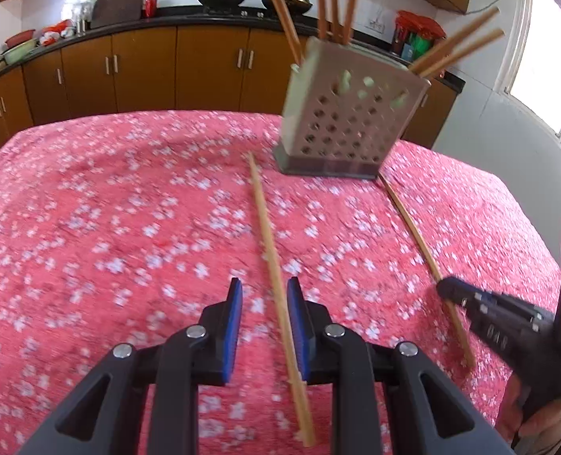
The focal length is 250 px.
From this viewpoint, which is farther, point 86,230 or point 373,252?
point 373,252

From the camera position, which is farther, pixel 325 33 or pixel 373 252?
pixel 373 252

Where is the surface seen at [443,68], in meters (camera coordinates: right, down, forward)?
(0.163, -0.154, 0.160)

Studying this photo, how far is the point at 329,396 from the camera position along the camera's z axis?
0.119m

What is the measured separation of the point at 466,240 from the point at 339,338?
0.287m

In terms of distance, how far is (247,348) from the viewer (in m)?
0.131

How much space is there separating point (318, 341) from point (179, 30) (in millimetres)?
1386

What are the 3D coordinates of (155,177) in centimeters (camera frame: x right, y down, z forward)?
(-11.8, -4.8, 20.6)

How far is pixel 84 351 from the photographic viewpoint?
3.85 inches

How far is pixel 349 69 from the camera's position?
166 millimetres

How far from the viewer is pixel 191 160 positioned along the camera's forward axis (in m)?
0.234

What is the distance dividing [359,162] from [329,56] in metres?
0.131

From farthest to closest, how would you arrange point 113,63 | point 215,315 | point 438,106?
point 438,106 > point 113,63 > point 215,315

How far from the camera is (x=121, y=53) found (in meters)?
0.840

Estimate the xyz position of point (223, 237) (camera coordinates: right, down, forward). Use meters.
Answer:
(-0.043, 0.007, 0.180)

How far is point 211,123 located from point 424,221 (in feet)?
0.965

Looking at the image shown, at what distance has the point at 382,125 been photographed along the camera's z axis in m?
0.223

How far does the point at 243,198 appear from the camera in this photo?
0.212 meters

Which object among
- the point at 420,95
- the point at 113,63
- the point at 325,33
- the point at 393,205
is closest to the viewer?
the point at 325,33

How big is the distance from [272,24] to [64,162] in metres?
1.224

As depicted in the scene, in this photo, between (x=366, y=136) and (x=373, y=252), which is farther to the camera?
(x=366, y=136)

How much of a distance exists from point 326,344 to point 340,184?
20.9 cm

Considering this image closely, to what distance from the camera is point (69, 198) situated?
165 mm
